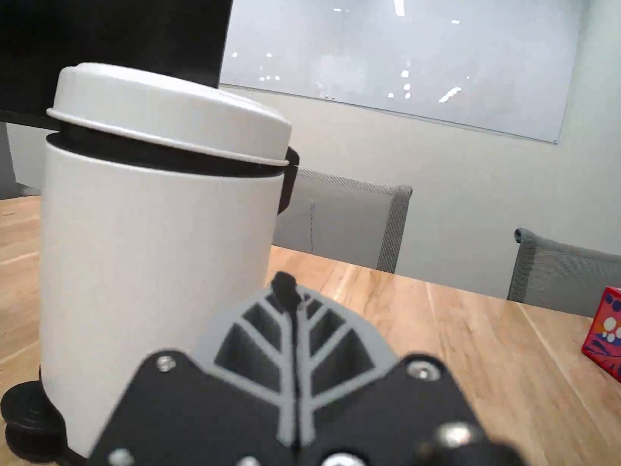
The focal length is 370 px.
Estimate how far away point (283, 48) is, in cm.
252.0
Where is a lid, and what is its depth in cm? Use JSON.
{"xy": [131, 103], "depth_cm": 18.0}
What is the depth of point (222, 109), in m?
0.20
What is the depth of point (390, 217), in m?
0.89
